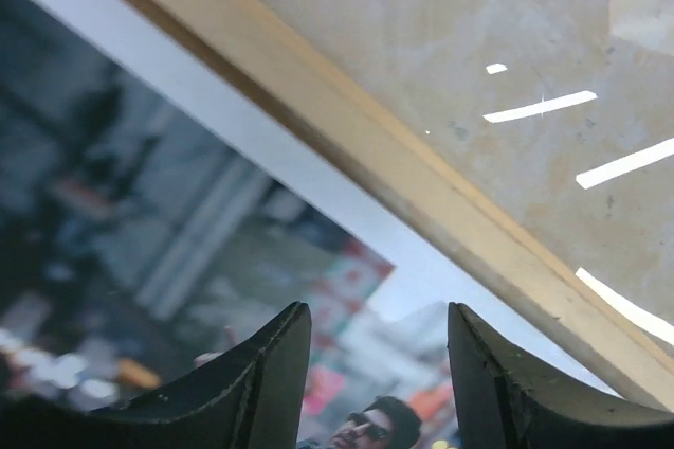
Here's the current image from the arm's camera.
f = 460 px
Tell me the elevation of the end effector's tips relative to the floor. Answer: 5.1 centimeters
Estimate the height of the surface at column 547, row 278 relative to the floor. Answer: 1.7 centimeters
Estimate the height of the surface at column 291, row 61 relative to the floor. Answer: 1.6 centimeters
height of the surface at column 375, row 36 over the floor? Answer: 0.0 centimeters
